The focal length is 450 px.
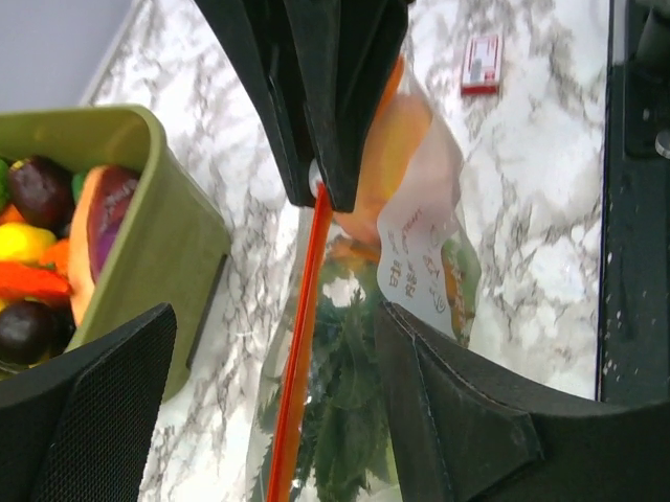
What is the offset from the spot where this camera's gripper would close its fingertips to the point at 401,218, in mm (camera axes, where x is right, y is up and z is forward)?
(50, 35, 61)

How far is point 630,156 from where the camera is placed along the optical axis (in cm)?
41.6

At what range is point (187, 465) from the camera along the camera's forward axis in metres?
0.409

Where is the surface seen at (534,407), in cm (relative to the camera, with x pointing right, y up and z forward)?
(2.9, -2.3, 6.8)

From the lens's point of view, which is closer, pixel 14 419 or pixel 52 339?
pixel 14 419

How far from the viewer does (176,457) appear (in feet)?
1.365

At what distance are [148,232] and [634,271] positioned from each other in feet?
1.273

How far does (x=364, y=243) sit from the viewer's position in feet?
0.670

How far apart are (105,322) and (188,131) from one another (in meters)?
0.362

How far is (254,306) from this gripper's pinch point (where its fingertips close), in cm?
32.2

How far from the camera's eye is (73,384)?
0.254 ft

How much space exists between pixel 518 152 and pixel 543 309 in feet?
0.516

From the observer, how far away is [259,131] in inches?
22.20

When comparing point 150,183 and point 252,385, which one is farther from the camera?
point 252,385

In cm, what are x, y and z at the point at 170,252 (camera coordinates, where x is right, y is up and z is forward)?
(-14.4, -0.1, 38.4)

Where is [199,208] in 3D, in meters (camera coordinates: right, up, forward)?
(-0.130, 0.041, 0.426)

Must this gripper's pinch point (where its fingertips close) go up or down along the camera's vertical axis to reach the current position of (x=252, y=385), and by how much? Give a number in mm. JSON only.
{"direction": "down", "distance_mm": 108}

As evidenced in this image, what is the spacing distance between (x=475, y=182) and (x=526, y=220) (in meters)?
0.060

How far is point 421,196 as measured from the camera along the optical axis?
0.214 metres

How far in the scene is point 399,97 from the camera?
0.211 metres

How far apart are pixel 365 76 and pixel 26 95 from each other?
694 millimetres

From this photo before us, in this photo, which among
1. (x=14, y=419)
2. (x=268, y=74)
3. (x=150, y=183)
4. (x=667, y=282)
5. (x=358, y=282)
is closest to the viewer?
(x=14, y=419)

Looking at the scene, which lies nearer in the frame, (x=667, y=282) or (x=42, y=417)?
(x=42, y=417)

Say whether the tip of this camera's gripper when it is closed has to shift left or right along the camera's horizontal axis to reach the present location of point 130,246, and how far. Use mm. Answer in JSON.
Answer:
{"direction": "left", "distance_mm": 134}

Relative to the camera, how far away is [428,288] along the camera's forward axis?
8.34 inches

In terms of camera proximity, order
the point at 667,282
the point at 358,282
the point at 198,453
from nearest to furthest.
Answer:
1. the point at 358,282
2. the point at 667,282
3. the point at 198,453

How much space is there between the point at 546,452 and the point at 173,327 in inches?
4.42
